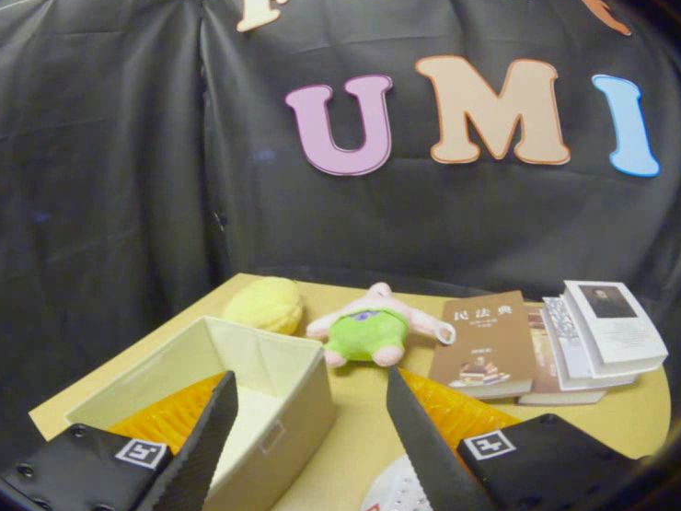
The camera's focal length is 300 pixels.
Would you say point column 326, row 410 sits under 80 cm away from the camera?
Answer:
Yep.
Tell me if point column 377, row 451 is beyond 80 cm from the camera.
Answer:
Nope.
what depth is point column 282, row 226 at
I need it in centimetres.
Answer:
Approximately 100 cm.
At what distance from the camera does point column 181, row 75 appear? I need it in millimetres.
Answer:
It's 788 mm away.
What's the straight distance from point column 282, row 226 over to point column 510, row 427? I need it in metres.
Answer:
Somewhere around 0.98 m.
